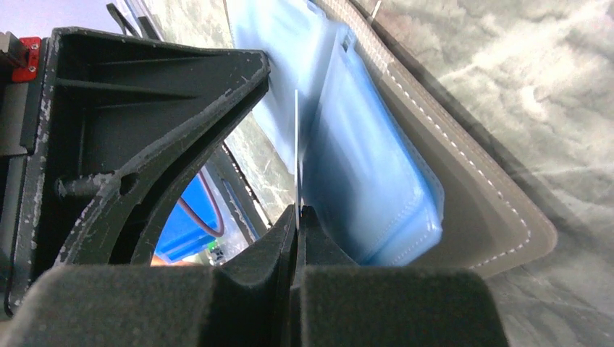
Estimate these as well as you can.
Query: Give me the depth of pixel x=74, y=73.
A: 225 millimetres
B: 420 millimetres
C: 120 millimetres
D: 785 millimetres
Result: C
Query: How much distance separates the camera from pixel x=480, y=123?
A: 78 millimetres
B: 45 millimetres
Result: A
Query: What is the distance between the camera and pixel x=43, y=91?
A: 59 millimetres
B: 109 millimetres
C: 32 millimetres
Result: B
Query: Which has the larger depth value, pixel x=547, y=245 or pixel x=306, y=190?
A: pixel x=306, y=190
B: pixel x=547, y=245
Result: A
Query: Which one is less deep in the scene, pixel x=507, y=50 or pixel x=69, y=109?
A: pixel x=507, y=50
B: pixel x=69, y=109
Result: A
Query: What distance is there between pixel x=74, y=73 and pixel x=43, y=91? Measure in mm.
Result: 16 millimetres
